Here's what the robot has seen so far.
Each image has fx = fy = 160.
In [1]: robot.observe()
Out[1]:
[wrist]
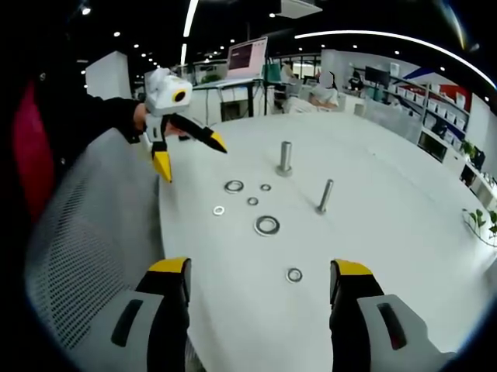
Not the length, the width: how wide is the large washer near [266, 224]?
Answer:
I'd estimate 1.4 in.
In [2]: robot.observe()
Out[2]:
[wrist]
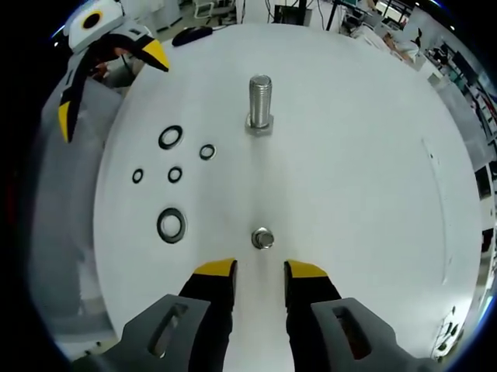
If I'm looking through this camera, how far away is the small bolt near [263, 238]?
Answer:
Maybe 5.6 in.
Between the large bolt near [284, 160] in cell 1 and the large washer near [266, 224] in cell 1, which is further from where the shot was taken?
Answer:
Farther: the large bolt
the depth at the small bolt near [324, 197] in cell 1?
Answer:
That's 8.8 in.
